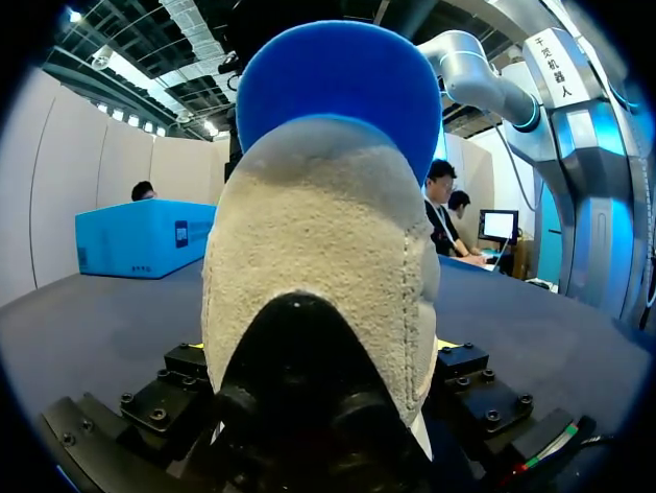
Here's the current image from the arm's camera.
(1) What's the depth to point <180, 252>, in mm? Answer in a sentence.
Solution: The range from the camera to point <180, 252> is 392 mm.
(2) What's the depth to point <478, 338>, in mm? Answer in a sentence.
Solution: The range from the camera to point <478, 338> is 146 mm.
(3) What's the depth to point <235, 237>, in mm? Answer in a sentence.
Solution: The range from the camera to point <235, 237> is 53 mm.
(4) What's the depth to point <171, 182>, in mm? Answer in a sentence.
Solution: The range from the camera to point <171, 182> is 2051 mm.
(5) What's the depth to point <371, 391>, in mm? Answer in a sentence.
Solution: The range from the camera to point <371, 391> is 43 mm.
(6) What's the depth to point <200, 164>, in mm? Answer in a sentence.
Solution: The range from the camera to point <200, 164> is 2324 mm.
